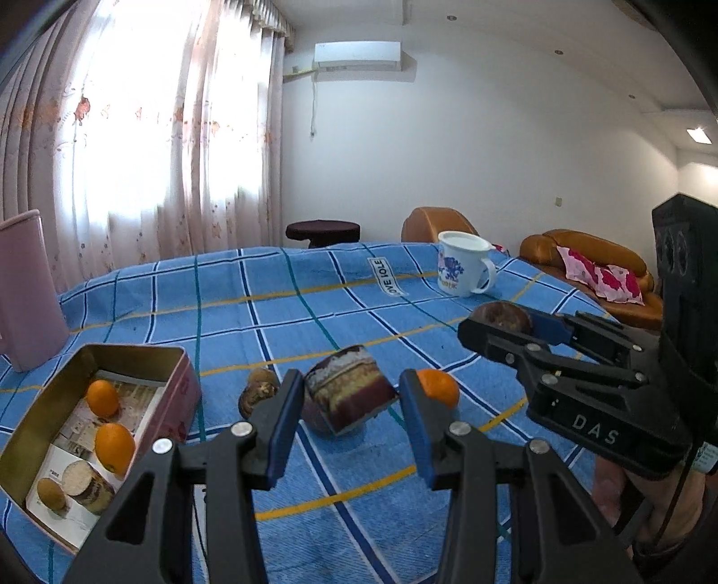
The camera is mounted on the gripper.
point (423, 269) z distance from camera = 509 mm
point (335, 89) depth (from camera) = 1983 mm
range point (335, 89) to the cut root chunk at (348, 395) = 2814 mm
